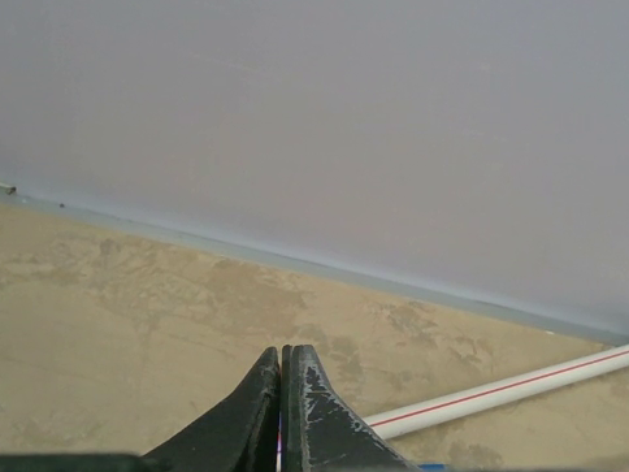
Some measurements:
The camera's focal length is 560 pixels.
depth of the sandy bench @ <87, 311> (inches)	21.5
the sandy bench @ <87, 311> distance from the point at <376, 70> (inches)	14.0
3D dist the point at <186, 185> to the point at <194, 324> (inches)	5.8
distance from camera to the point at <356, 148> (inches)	21.4
